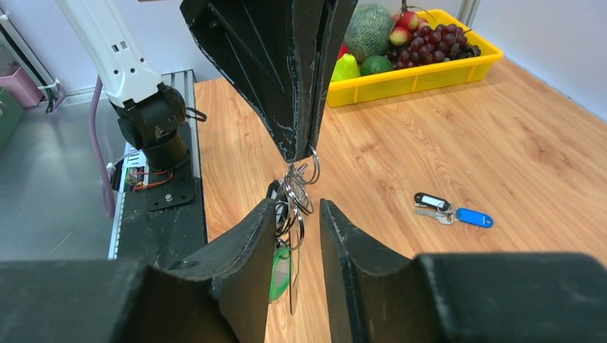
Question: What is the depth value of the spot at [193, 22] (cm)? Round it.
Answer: 13 cm from the camera.

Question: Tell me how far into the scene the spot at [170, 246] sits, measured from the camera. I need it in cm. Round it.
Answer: About 42 cm.

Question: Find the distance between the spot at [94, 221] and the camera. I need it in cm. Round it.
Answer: Depth: 45 cm.

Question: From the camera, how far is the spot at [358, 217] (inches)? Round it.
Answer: 17 in, roughly.

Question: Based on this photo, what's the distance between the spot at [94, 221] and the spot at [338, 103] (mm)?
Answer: About 456 mm.

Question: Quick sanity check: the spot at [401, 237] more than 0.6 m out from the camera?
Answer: no

